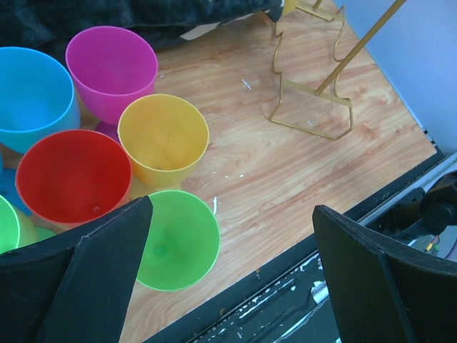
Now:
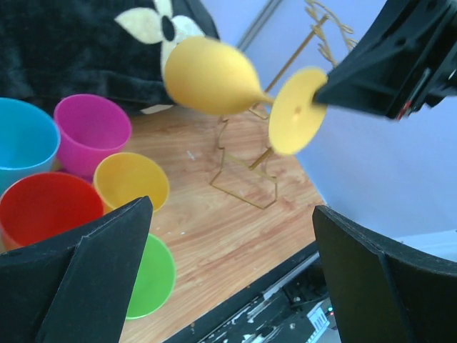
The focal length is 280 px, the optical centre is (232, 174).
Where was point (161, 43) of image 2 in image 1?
out of view
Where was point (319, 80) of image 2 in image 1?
out of view
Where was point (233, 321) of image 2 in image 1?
[302, 267]
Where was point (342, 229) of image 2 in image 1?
on the gripper
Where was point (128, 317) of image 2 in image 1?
[167, 289]
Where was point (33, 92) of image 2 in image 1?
[53, 34]
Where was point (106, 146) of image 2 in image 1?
[139, 87]
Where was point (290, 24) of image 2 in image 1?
out of view
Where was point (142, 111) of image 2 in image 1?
[183, 37]
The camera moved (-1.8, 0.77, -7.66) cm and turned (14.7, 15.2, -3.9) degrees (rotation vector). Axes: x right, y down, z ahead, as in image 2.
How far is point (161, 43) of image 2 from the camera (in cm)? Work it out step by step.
Same point in image 1: out of view, so can't triangulate
Estimated depth ~ 43.8 cm
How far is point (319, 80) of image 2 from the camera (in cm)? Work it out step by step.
Same point in image 1: out of view, so can't triangulate
Estimated depth ~ 23.2 cm
